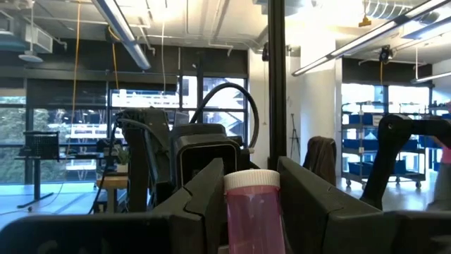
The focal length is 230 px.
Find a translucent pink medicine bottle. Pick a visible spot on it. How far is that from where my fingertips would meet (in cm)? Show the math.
Where the fingertips would meet: at (249, 169), depth ≈ 11.0 cm
Translucent pink medicine bottle: at (252, 184), depth ≈ 9.4 cm
Ahead = object depth - fingertip depth = 9.4 - 11.0 = -1.6 cm
Right of the fingertips ≈ 0.0 cm
Down from the fingertips ≈ 0.4 cm
Straight-line distance = √(ahead² + right² + down²) = √((-1.6)² + 0.0² + 0.4²) = 1.6 cm
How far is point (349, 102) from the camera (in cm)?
479.9
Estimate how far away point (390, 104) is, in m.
4.921
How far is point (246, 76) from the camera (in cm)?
481.3
